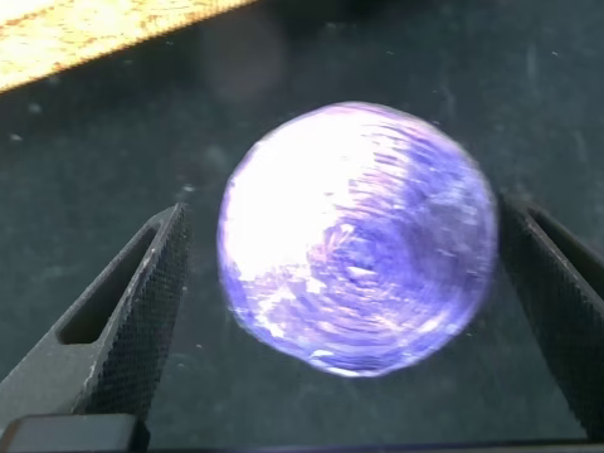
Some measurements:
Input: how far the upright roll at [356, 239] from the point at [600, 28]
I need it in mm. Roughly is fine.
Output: about 189 mm
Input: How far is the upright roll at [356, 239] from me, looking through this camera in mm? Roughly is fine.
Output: about 87 mm
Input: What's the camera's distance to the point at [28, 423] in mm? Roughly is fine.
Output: about 61 mm
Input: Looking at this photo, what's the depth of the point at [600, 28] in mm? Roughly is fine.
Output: about 187 mm
